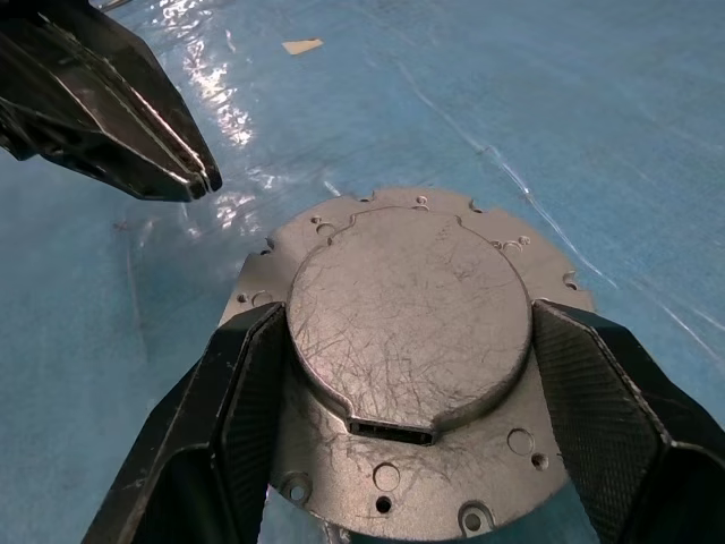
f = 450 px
(1) Let me know the depth of the lid seen at [408, 319]. Report lengths in mm. Roughly is fine. Reply in plain English.
Solution: The lid seen at [408, 319] is at a depth of 94 mm.
(2) Compared with the point at [674, 502], is the point at [356, 337] farther from the camera? (Y/N)
Solution: Y
(3) How far off is the point at [147, 345] from whoever took this picture? Report lengths in mm. Roughly is fine. Reply in plain English.
Solution: In camera coordinates, the point at [147, 345] has a depth of 183 mm.
